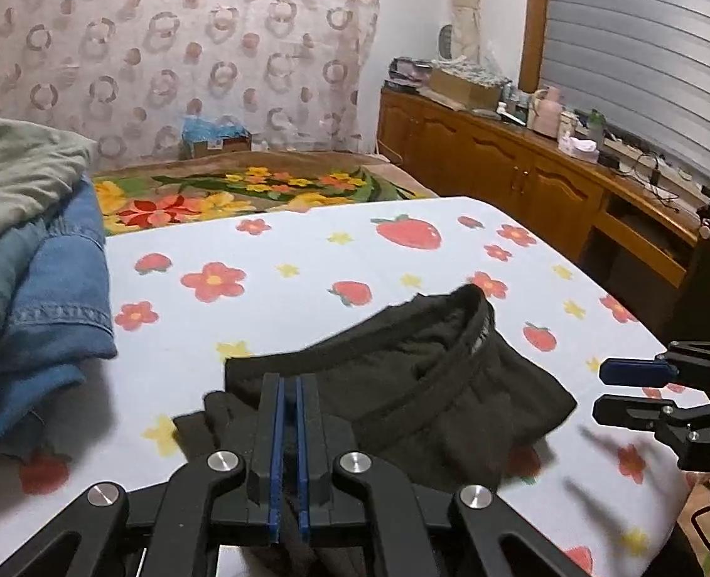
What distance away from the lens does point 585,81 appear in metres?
1.49

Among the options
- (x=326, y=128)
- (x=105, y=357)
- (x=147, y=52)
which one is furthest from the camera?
(x=326, y=128)

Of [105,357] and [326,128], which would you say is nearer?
[105,357]

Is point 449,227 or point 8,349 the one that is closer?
point 8,349

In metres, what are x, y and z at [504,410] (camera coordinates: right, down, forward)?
(0.084, 0.065, 0.196)

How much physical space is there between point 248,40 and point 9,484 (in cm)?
209.7

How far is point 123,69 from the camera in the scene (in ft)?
4.72

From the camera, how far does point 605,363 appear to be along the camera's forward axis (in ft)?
0.75

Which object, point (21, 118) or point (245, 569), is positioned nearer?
point (245, 569)

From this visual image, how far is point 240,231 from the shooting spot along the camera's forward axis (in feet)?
1.27

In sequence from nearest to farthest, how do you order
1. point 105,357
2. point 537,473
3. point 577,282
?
point 105,357
point 537,473
point 577,282

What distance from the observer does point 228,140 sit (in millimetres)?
1722

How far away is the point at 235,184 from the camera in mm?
1165

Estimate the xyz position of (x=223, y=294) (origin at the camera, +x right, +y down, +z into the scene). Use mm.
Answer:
(-106, 5, 301)

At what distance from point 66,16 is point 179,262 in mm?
1915

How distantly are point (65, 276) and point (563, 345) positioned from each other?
0.38m

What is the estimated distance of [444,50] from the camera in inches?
80.33

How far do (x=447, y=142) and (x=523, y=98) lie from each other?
0.50m

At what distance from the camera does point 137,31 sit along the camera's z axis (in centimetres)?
136.1

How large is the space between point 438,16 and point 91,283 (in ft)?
8.61

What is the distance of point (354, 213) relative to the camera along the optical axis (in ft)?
1.50

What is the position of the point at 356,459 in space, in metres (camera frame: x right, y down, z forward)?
(0.001, 0.037, 0.079)

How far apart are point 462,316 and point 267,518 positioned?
21.7 cm
